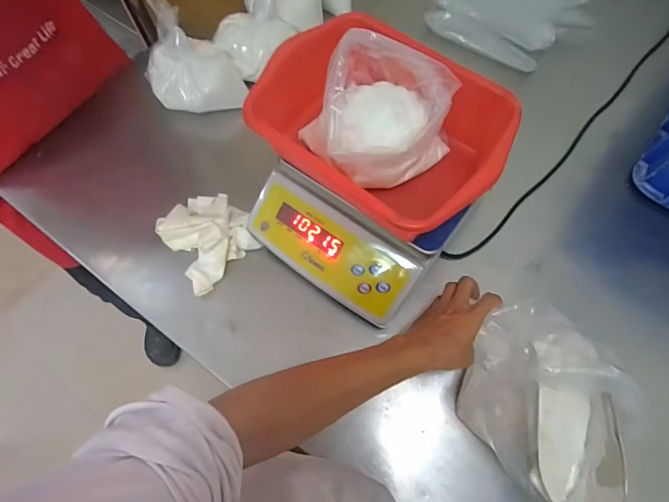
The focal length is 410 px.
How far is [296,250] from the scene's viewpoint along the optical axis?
58.0 centimetres

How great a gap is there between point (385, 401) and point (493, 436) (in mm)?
138

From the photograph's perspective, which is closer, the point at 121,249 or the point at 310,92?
the point at 310,92

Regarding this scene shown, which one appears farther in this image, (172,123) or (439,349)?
(172,123)

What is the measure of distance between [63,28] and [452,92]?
63.3 centimetres

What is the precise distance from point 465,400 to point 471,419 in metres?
0.02

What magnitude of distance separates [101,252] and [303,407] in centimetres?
47.1

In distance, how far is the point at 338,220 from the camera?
0.55 meters

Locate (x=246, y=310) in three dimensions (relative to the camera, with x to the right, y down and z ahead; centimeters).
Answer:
(-12.8, 8.6, 59.5)

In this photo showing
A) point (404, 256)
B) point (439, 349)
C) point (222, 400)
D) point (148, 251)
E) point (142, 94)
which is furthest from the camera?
point (142, 94)

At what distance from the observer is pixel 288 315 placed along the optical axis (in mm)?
603

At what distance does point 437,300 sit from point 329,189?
0.21 m

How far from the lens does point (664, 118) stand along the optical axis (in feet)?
2.28

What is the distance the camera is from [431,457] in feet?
1.69

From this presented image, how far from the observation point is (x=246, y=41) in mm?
710

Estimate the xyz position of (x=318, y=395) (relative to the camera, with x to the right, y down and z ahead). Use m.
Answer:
(-0.015, 0.136, 0.387)

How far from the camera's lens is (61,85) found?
0.71m

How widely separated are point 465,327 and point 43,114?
76.3cm

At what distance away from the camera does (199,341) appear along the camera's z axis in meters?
0.57

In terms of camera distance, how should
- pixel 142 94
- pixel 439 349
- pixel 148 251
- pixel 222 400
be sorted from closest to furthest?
1. pixel 222 400
2. pixel 439 349
3. pixel 148 251
4. pixel 142 94

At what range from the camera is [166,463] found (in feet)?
0.79

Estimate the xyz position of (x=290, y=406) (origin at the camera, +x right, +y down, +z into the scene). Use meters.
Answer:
(-0.040, 0.141, 0.373)
